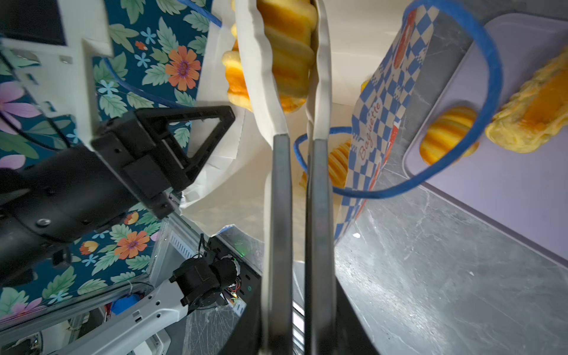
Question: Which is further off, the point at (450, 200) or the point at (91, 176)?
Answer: My answer is the point at (450, 200).

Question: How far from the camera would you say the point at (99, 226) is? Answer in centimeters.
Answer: Somewhere near 15.0 cm.

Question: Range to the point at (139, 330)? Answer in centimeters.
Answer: The camera is 31.6 cm from the point at (139, 330).

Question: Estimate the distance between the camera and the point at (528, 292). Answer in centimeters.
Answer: That's 28.3 cm.

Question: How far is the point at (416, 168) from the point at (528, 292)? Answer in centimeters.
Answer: I'd say 21.7 cm.

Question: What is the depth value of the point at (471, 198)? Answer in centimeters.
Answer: Around 31.4 cm.

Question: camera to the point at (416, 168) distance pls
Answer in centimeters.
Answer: 34.8 cm, roughly.

